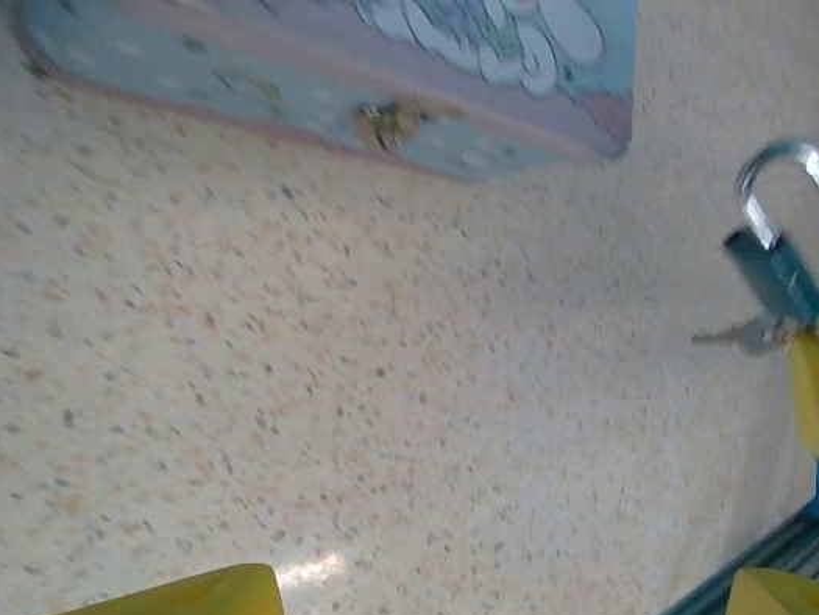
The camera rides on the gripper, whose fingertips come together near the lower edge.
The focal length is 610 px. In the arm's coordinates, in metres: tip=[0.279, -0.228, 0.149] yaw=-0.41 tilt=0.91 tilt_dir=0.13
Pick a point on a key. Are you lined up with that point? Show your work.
Key: at (772, 331)
Going straight down, the gripper lands at: (177, 467)
Gap right in the image ≈ 0.125 m
Gap up in the image ≈ 0.043 m
Image right, in the arm's axes = (cos(yaw), sin(yaw)) = (cos(-0.41), sin(-0.41)) = (0.917, -0.399)
Image up, in the arm's axes = (-sin(yaw), cos(yaw)) = (0.399, 0.917)
Move = gap right · image right + gap up · image up = 0.125 · (0.917, -0.399) + 0.043 · (0.399, 0.917) = (0.132, -0.010) m
Goal = tip + move = (0.279, -0.228) + (0.132, -0.010) = (0.411, -0.238) m
Distance to move = √(0.132² + (-0.010)²) = 0.132 m
Lined up (within 0.02 m)? 0.132 ≥ 0.02, so no
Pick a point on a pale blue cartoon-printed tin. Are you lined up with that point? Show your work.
Pale blue cartoon-printed tin: at (465, 89)
Going straight down, the gripper lands at: (177, 467)
Gap right in the image ≈ 0.049 m
Gap up in the image ≈ 0.108 m
Image right, in the arm's axes = (cos(yaw), sin(yaw)) = (cos(-0.41), sin(-0.41)) = (0.917, -0.399)
Image up, in the arm's axes = (-sin(yaw), cos(yaw)) = (0.399, 0.917)
Move = gap right · image right + gap up · image up = 0.049 · (0.917, -0.399) + 0.108 · (0.399, 0.917) = (0.088, 0.079) m
Goal = tip + move = (0.279, -0.228) + (0.088, 0.079) = (0.367, -0.149) m
Distance to move = √(0.088² + 0.079²) = 0.118 m
Lined up (within 0.02 m)? 0.118 ≥ 0.02, so no
